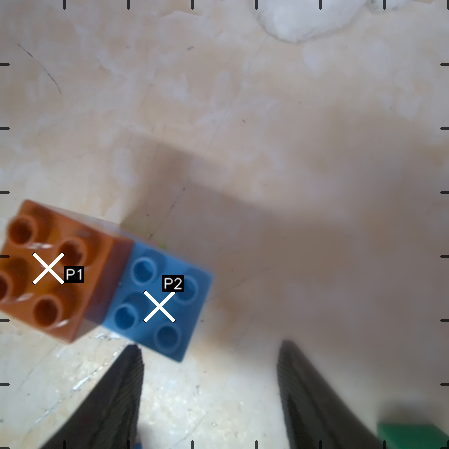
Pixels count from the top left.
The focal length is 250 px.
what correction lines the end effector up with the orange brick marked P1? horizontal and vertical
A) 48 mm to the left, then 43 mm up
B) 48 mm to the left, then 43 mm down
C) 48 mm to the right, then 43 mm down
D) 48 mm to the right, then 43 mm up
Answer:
A
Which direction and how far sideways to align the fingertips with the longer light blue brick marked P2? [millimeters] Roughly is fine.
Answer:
17 mm to the left.
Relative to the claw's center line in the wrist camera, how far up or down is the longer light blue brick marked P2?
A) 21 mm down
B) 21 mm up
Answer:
B
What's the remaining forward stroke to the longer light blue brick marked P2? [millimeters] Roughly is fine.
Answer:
6 mm.
